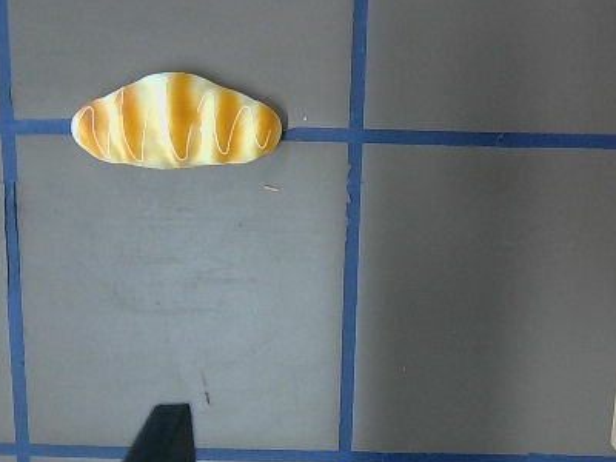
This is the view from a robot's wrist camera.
Pixel [313, 408] appears at a camera distance of 52.9 centimeters.
By my estimate, pixel [217, 65] is 49.1 centimeters from the camera.
Pixel [3, 79] lies at roughly 50.3 centimeters from the camera.
In the real scene, pixel [39, 73] and pixel [339, 36] are separated by 20.4 centimeters, point to point.
The range from the camera to pixel [339, 36] is 48.3 centimeters.
Seen from the camera, pixel [287, 63] lies at a depth of 48.8 centimeters.
From the viewpoint of this photo, pixel [39, 73] is 50.0 centimeters away.
Pixel [208, 137] appears at a camera distance of 46.9 centimeters.
